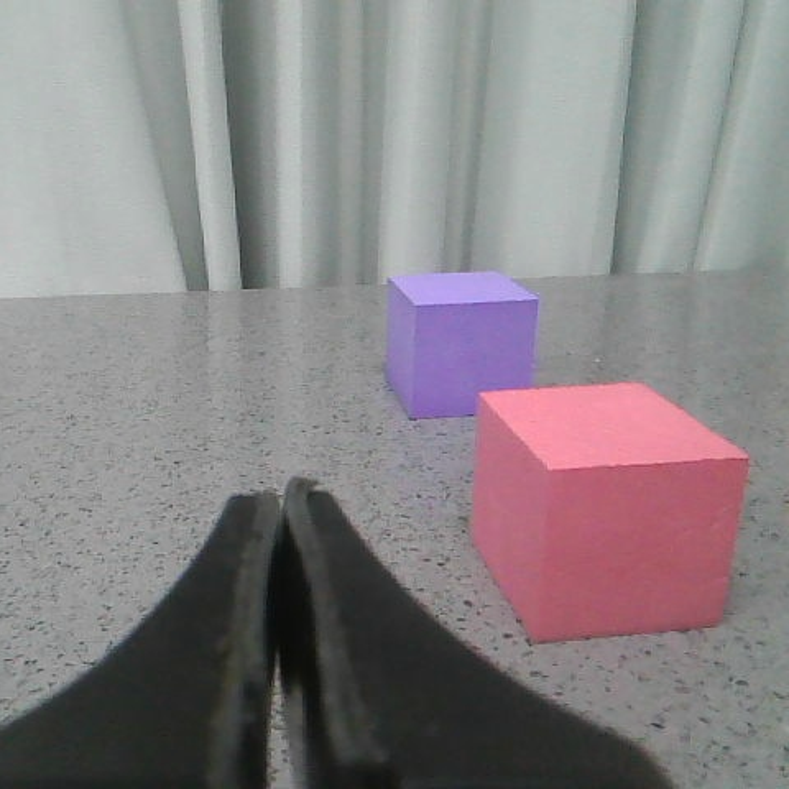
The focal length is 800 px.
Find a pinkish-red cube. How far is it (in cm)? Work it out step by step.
Location: (610, 497)
Endpoints: (471, 518), (742, 503)
Size in the image = sqrt((742 - 471)^2 + (518 - 503)^2) = 271 px
Actual size: about 8.6 cm
Distance = focal length * actual size / size in the image = 800 * 8.6 / 271 = 25.4 cm
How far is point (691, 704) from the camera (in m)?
0.221
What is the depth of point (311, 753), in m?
0.078
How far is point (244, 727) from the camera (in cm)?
6.7
